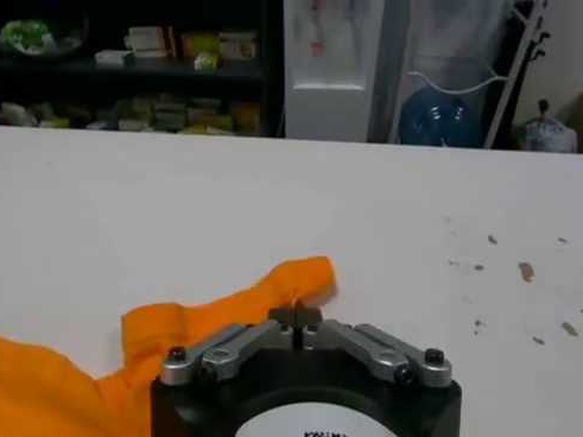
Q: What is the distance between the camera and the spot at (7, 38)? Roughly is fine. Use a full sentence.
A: The range from the camera to the spot at (7, 38) is 1.5 meters.
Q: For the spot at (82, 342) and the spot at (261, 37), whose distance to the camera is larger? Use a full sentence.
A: Checking the spot at (82, 342) against the spot at (261, 37), the farther from the camera turns out to be the spot at (261, 37).
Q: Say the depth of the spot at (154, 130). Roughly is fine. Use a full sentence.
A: The spot at (154, 130) lies at roughly 1.8 meters from the camera.
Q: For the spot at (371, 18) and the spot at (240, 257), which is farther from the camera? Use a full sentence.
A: Looking at the spot at (371, 18) and the spot at (240, 257), the one further back is the spot at (371, 18).
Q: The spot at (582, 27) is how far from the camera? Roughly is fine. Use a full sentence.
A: The z-distance from the camera to the spot at (582, 27) is 1.5 meters.
